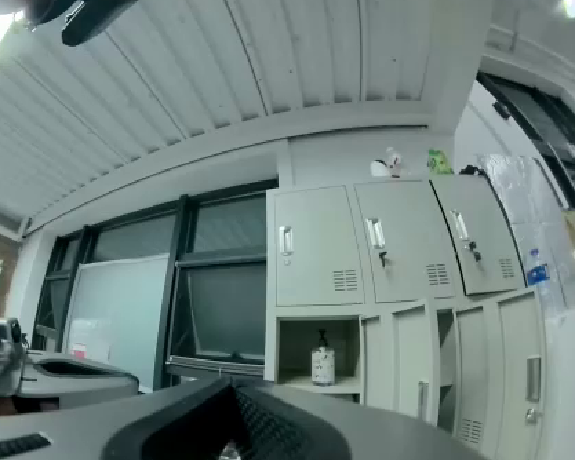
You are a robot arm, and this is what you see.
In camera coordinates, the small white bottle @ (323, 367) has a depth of 0.54 meters.
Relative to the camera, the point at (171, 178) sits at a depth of 1.67 meters.
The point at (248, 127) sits 1.62 meters from the camera.
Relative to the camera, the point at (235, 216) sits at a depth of 1.85 meters.
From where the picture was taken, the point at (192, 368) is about 1.09 meters away.
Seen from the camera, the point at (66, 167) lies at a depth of 1.49 meters.
